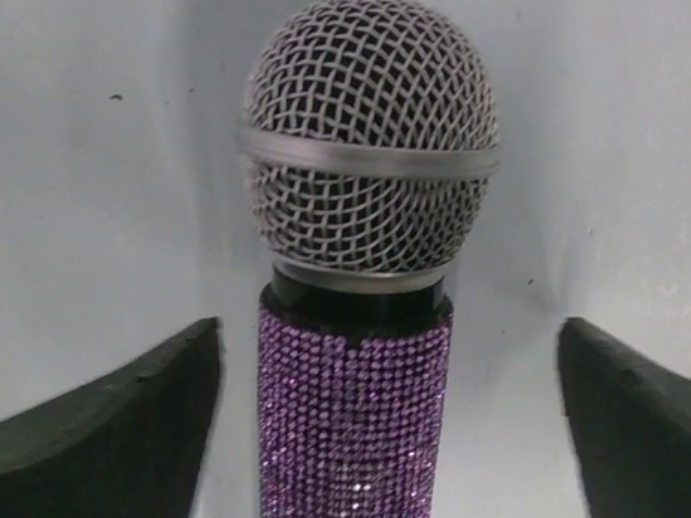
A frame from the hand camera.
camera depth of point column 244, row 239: 165 millimeters
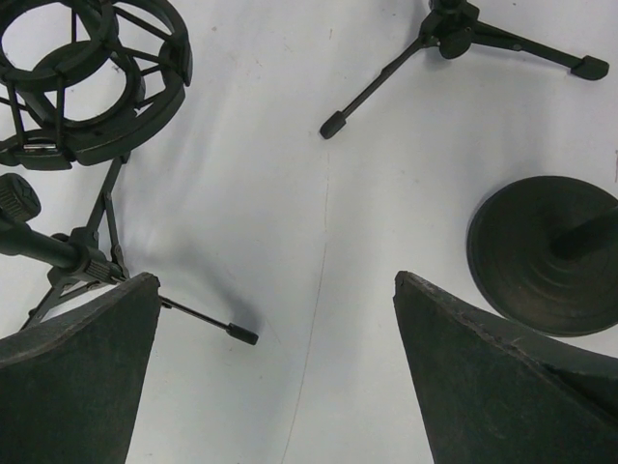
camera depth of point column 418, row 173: 320 millimeters
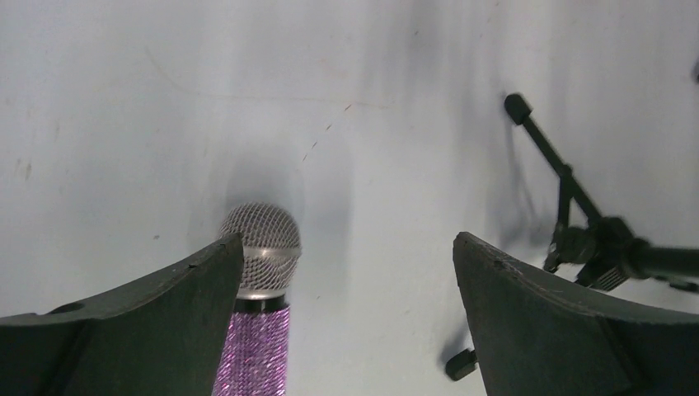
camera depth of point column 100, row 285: 217 millimeters
